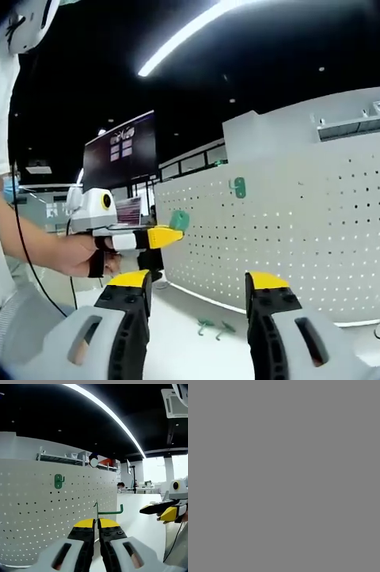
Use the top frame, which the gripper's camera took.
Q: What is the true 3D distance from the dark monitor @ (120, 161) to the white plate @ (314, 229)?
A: 84.9 cm
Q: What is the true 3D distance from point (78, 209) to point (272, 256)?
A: 36.3 cm
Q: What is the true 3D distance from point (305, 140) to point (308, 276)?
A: 266.0 cm
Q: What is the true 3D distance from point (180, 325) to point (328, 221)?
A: 39.3 cm
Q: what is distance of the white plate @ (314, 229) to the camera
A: 23.0 cm
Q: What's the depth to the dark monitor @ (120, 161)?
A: 81.3 cm
